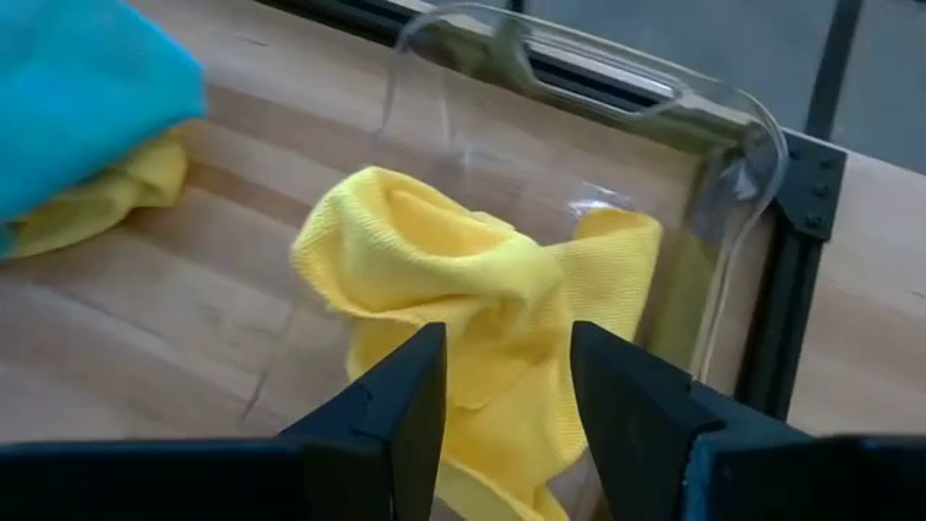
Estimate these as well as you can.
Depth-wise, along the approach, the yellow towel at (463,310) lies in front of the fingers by 3 in.
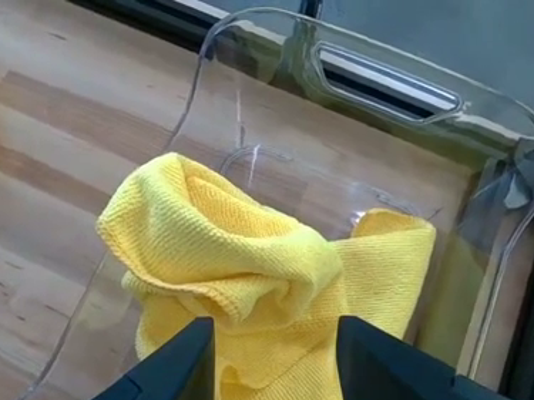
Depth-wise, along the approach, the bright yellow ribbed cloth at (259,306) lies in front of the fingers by 4 in.
